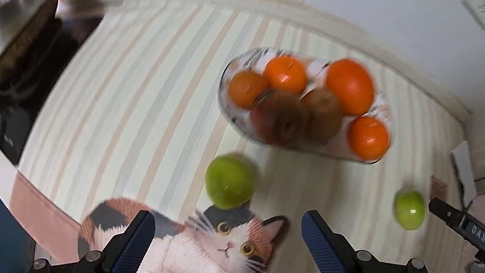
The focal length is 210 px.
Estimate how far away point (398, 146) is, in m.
0.279
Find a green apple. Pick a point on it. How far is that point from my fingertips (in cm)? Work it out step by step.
Where the fingertips would meet: pixel (226, 208), depth: about 13.1 cm
Green apple: pixel (228, 180), depth: about 21.9 cm
Forward = object depth - fingertip depth = 21.9 - 13.1 = 8.8 cm
Right of the fingertips: about 0.2 cm
Down from the fingertips: about -0.7 cm
Distance = sqrt(forward^2 + right^2 + down^2) = sqrt(8.8^2 + 0.2^2 + (-0.7)^2) = 8.8 cm
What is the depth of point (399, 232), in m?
0.237
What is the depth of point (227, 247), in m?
0.242
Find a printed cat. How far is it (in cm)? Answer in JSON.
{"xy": [195, 256], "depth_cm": 23.8}
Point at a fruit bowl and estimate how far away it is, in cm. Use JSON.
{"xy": [255, 60], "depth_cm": 29.6}
